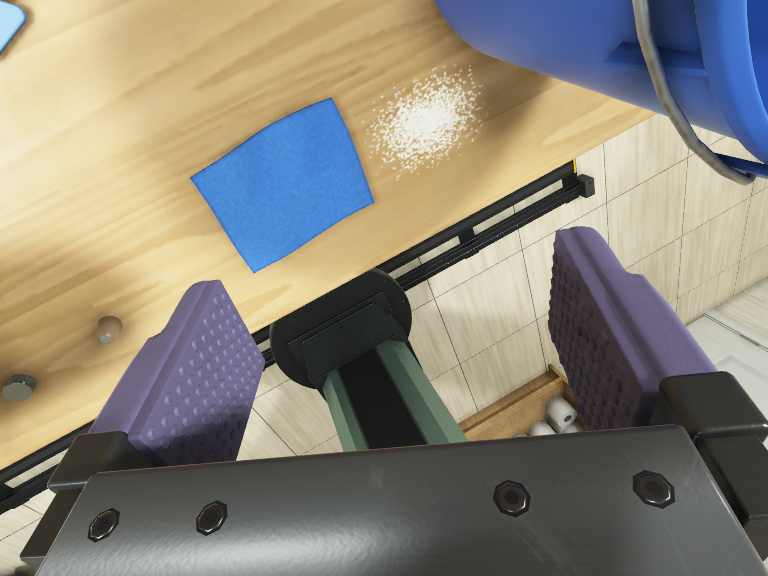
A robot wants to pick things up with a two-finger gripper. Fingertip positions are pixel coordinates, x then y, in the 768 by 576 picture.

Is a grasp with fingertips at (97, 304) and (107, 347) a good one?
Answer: Yes

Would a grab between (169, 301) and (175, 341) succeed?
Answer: No

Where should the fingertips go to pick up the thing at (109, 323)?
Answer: [[82, 321], [134, 330]]

